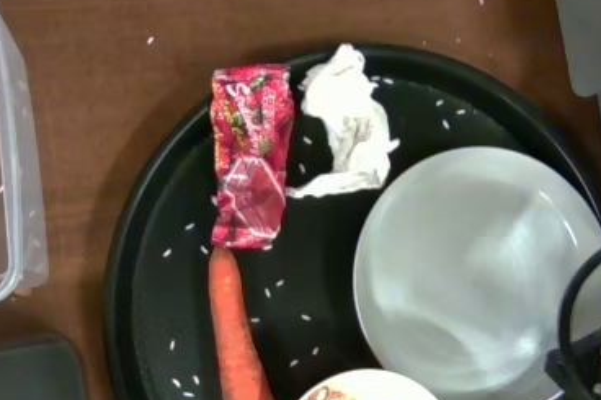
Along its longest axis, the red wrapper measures 11.8 cm.
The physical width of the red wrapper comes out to 4.8 cm.
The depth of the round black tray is 36.1 cm.
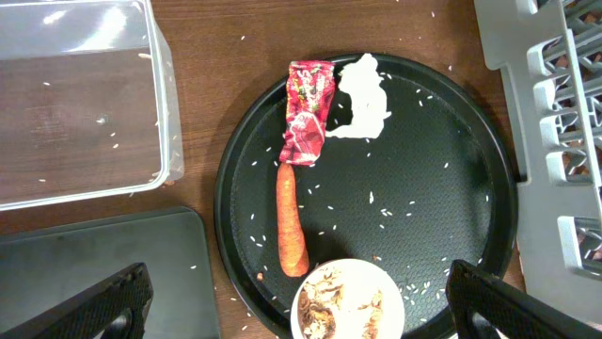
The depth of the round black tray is 38.4 cm.
